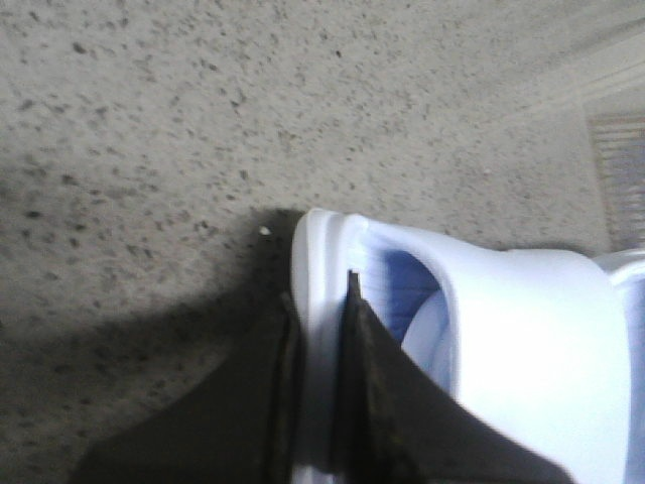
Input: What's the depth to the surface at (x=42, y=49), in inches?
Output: 4.6
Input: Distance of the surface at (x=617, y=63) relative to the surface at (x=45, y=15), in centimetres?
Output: 49.9
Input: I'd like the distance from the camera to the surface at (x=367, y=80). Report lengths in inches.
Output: 7.9
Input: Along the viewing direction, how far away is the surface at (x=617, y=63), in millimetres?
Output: 468
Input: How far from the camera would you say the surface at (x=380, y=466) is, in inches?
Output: 2.6
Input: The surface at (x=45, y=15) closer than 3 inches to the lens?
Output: No.
